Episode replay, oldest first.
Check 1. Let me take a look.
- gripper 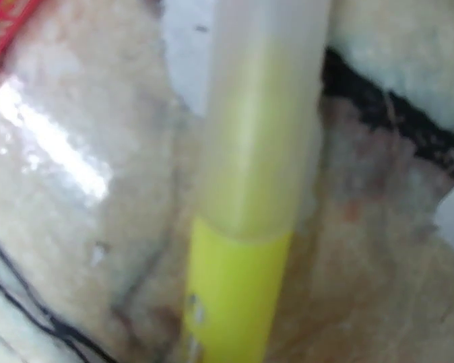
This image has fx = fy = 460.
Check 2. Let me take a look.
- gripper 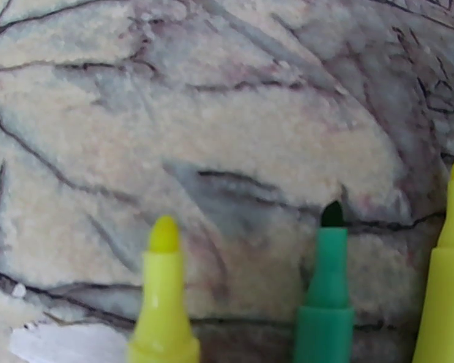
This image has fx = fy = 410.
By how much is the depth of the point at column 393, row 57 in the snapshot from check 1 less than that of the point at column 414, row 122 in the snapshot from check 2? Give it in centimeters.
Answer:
5.2 cm
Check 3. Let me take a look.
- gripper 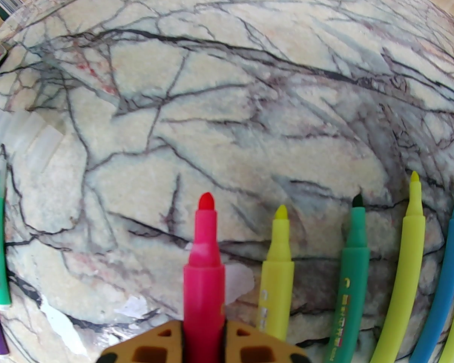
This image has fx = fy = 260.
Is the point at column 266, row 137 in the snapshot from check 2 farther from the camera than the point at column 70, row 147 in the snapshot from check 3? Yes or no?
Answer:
no
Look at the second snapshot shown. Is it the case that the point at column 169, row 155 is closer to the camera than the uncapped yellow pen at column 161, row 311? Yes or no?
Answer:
no
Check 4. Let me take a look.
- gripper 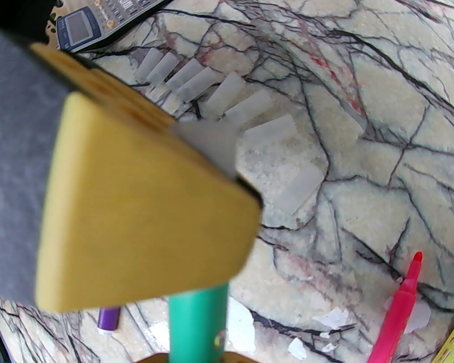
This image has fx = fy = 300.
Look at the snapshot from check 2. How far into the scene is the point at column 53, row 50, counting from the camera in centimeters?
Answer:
11.9 cm
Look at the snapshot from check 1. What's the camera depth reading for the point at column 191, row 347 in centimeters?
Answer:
7.2 cm
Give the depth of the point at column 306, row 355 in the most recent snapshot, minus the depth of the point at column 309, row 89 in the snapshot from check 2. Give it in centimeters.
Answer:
4.4 cm
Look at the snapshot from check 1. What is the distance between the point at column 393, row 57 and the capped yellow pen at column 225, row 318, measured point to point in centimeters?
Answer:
4.7 cm
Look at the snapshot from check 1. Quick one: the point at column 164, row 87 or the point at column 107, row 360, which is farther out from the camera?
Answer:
the point at column 107, row 360
